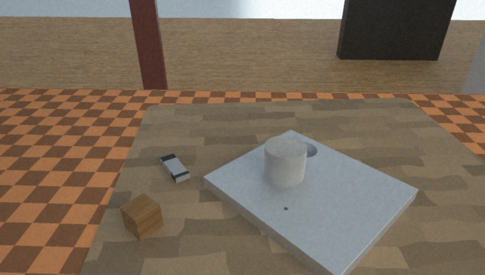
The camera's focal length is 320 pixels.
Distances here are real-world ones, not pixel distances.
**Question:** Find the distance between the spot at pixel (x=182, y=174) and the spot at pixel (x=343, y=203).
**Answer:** around 19 centimeters

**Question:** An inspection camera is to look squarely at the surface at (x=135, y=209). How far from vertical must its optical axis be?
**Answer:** around 0°

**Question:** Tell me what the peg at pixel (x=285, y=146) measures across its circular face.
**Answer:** around 5 centimeters

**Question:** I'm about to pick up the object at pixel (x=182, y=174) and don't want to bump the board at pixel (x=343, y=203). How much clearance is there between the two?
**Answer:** around 2 centimeters

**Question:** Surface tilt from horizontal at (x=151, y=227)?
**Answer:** around 90°

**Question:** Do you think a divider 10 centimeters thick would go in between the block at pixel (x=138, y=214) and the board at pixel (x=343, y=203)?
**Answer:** no

